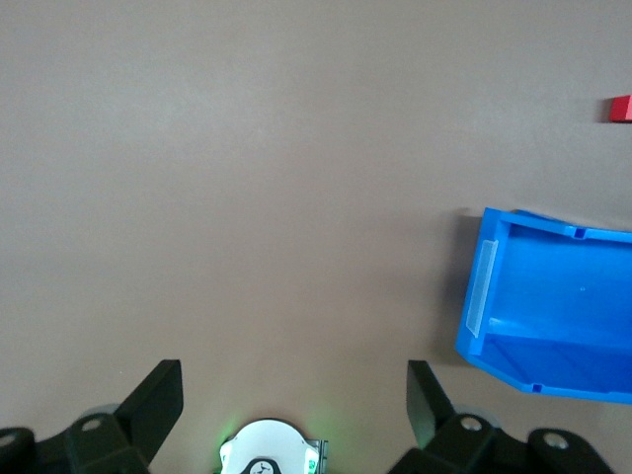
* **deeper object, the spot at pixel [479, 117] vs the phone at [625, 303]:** no phone in view
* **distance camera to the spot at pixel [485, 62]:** 58 centimetres
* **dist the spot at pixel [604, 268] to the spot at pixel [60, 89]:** 93 centimetres
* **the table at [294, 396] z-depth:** 69 centimetres
